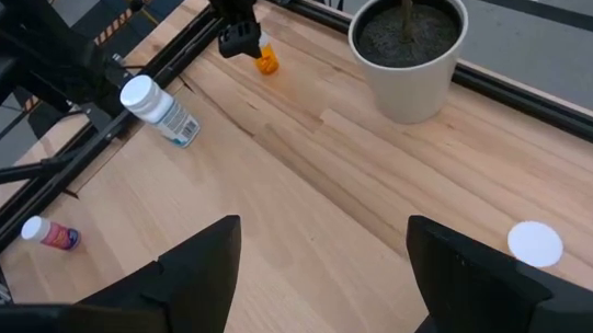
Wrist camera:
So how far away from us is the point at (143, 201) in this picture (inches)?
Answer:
15.9 inches.
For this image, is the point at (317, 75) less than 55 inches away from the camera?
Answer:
Yes.
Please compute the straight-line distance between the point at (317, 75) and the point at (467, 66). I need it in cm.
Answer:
23.1 centimetres.
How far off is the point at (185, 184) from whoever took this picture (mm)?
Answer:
394 millimetres.
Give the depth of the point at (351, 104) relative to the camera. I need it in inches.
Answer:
21.9 inches.
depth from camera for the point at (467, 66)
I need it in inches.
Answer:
20.0 inches.
